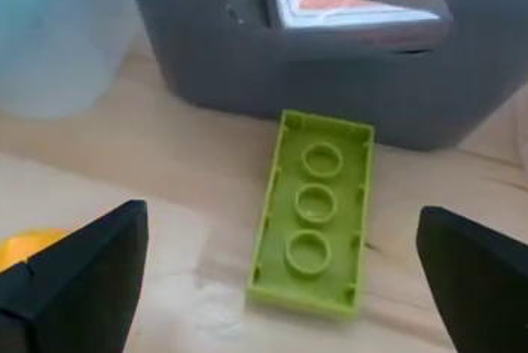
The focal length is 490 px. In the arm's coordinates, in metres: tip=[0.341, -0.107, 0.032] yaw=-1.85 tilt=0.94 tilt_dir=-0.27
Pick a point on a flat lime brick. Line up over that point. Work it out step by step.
Flat lime brick: pixel (314, 212)
Spot straight below the gripper: (276, 279)
Offset right in the picture ≈ 0.013 m
Offset up in the picture ≈ 0.021 m
Picture right, in the arm's axes = (cos(yaw), sin(yaw)) = (cos(-1.85), sin(-1.85)) = (-0.276, -0.961)
Picture up, in the arm's axes = (-sin(yaw), cos(yaw)) = (0.961, -0.276)
Move = offset right × picture right + offset up × picture up = 0.013 × (-0.276, -0.961) + 0.021 × (0.961, -0.276) = (0.017, -0.018) m
New position = tip + move = (0.341, -0.107) + (0.017, -0.018) = (0.358, -0.125) m
Length of the move = √(0.017² + (-0.018)²) = 0.025 m
Lined up already (within 0.02 m)? 0.025 ≥ 0.02, so no
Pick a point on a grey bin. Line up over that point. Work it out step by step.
Grey bin: pixel (360, 35)
Spot straight below the gripper: (276, 279)
Offset right in the picture ≈ 0.023 m
Offset up in the picture ≈ 0.054 m
Picture right, in the arm's axes = (cos(yaw), sin(yaw)) = (cos(-1.85), sin(-1.85)) = (-0.276, -0.961)
Picture up, in the arm's axes = (-sin(yaw), cos(yaw)) = (0.961, -0.276)
Move = offset right × picture right + offset up × picture up = 0.023 × (-0.276, -0.961) + 0.054 × (0.961, -0.276) = (0.046, -0.037) m
New position = tip + move = (0.341, -0.107) + (0.046, -0.037) = (0.387, -0.144) m
Length of the move = √(0.046² + (-0.037)²) = 0.059 m
Lined up already (within 0.02 m)? 0.059 ≥ 0.02, so no
